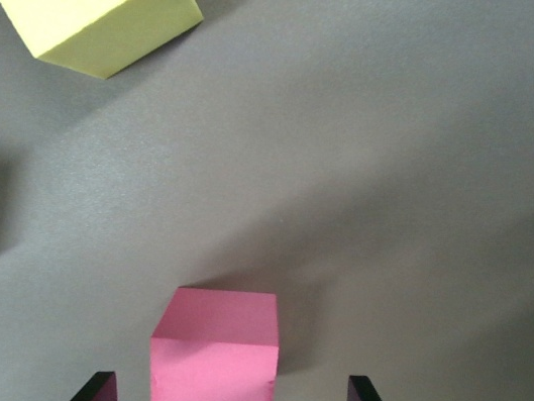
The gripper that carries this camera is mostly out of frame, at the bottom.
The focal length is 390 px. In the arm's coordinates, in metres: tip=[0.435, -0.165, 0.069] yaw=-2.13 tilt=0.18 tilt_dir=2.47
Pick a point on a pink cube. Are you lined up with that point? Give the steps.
Pink cube: pixel (215, 338)
Spot straight below the gripper: (236, 369)
Error right in the image: about -0.009 m
Error up in the image: about 0.014 m
Image right, in the arm's axes = (cos(yaw), sin(yaw)) = (cos(-2.13), sin(-2.13)) = (-0.531, -0.848)
Image up, in the arm's axes = (-sin(yaw), cos(yaw)) = (0.848, -0.531)
Move = error right * image right + error up * image up = -0.009 * (-0.531, -0.848) + 0.014 * (0.848, -0.531) = (0.017, 0.000) m
New position = tip + move = (0.435, -0.165) + (0.017, 0.000) = (0.452, -0.165) m
Distance to move = sqrt(0.017^2 + 0.000^2) = 0.017 m
Lined up (within 0.02 m)? 0.017 < 0.02, so yes
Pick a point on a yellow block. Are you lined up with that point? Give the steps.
Yellow block: pixel (94, 37)
Spot straight below the gripper: (236, 369)
Error right in the image: about -0.050 m
Error up in the image: about 0.142 m
Image right, in the arm's axes = (cos(yaw), sin(yaw)) = (cos(-2.13), sin(-2.13)) = (-0.531, -0.848)
Image up, in the arm's axes = (-sin(yaw), cos(yaw)) = (0.848, -0.531)
Move = error right * image right + error up * image up = -0.050 * (-0.531, -0.848) + 0.142 * (0.848, -0.531) = (0.147, -0.033) m
New position = tip + move = (0.435, -0.165) + (0.147, -0.033) = (0.582, -0.198) m
Distance to move = sqrt(0.147^2 + (-0.033)^2) = 0.151 m
Lined up (within 0.02 m)? 0.151 >= 0.02, so no
